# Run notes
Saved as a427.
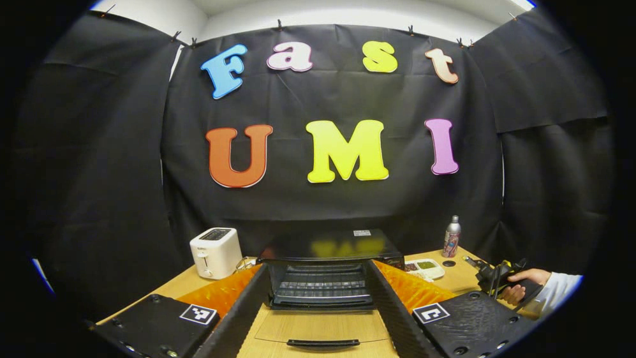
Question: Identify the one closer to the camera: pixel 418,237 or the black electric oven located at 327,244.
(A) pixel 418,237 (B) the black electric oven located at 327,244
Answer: B

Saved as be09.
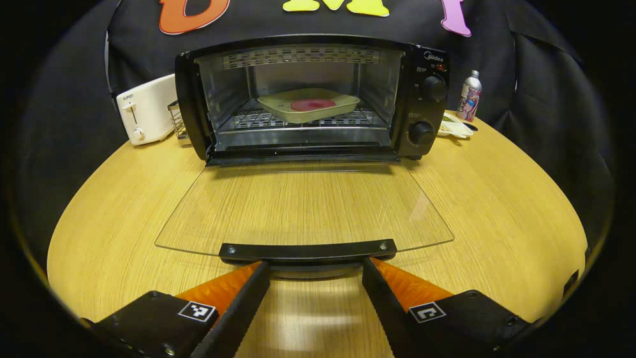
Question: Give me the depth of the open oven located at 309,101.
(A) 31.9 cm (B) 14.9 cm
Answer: A

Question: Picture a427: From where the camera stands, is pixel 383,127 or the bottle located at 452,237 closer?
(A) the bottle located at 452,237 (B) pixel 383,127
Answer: A

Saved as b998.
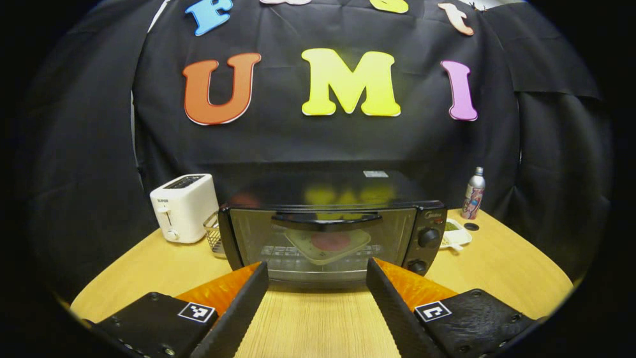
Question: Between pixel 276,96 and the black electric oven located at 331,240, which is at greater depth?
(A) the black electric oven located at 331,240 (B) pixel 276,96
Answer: B

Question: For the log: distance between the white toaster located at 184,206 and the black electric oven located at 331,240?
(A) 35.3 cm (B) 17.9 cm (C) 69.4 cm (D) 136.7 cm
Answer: A

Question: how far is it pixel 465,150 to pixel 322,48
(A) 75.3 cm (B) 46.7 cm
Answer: A

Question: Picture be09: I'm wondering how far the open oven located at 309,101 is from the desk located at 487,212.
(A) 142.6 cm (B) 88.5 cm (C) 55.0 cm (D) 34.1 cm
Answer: D

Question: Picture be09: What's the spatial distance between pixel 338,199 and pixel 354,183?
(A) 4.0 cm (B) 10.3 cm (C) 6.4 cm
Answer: A

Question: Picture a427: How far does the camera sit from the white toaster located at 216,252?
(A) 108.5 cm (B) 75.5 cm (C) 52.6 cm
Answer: C

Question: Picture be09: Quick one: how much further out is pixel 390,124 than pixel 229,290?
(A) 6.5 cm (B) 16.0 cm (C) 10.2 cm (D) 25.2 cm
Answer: B

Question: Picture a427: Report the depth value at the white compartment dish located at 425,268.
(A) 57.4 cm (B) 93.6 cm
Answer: A

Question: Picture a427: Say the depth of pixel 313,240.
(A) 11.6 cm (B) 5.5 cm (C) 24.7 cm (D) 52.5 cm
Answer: D

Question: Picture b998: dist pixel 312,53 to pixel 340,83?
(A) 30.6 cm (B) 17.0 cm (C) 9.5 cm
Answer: B

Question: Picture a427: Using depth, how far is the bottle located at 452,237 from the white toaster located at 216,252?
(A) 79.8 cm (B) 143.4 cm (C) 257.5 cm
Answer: A

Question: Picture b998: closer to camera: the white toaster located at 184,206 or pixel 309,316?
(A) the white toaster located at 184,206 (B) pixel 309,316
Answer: B

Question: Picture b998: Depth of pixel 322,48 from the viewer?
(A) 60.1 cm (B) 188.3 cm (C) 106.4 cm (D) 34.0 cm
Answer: A

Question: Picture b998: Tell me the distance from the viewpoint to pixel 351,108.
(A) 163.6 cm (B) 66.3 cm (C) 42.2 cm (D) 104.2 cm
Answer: B

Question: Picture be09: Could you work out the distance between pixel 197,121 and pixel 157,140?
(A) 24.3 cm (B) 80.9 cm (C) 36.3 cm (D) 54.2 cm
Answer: A

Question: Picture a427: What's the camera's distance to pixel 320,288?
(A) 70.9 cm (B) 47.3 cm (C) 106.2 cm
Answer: B

